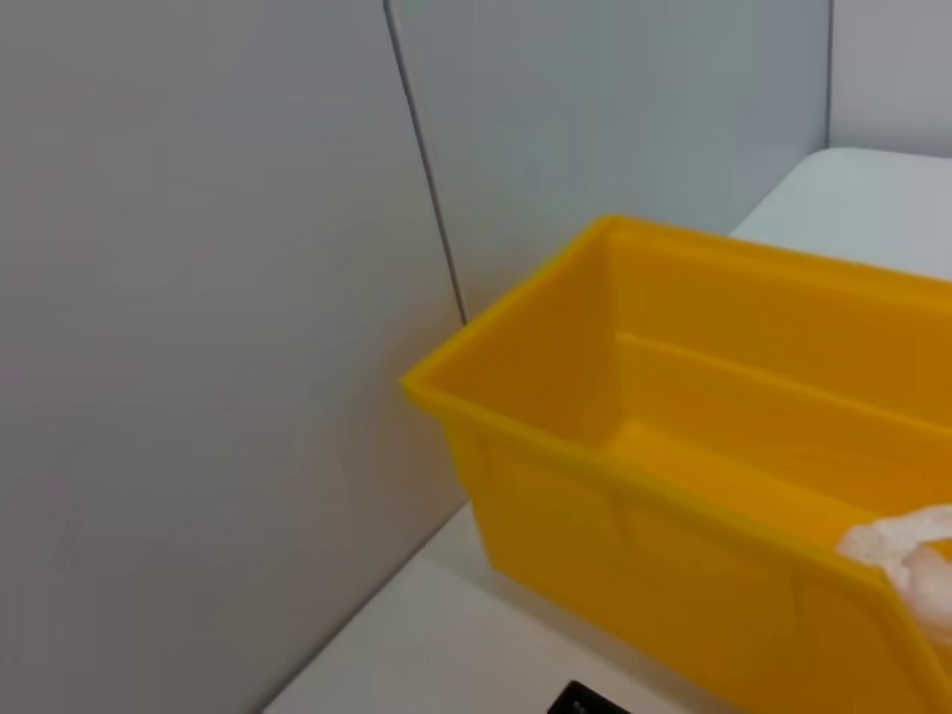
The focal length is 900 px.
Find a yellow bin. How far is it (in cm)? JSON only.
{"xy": [676, 412], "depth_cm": 44.1}
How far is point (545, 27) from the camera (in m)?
0.41
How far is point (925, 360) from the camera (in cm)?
34.5
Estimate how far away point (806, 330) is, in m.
0.37
